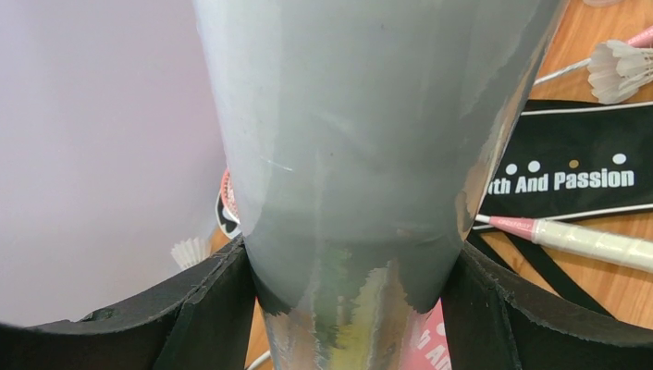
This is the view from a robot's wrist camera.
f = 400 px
So how far away from us is point (34,248) in this picture in inches? Tell me briefly. The estimated depth of point (34,248) from the camera is 22.3 inches.
Is point (346,334) less than 2.9 inches out from the lens? Return a boolean. false
What's the depth to point (342,105) in inches? Tell me briefly. Along the camera's viewing axis, point (342,105) is 2.5 inches out.
What distance separates point (346,334) from point (34,248) in inches? Tell me briefly. The direct distance between point (346,334) and point (34,248) works out to 23.9 inches.
Guess how far point (348,16) is from the lens. Report lengths in inches. Tell me briefly. Relative to the camera, point (348,16) sits at a depth of 2.1 inches.
From the camera's point of view, is point (450,160) more than 1 inch away? Return a boolean. true
What is the Euclidean distance between point (213,11) and point (283,248) in inches? Tell me briefly. As the crow flies, point (213,11) to point (283,248) is 2.1 inches.
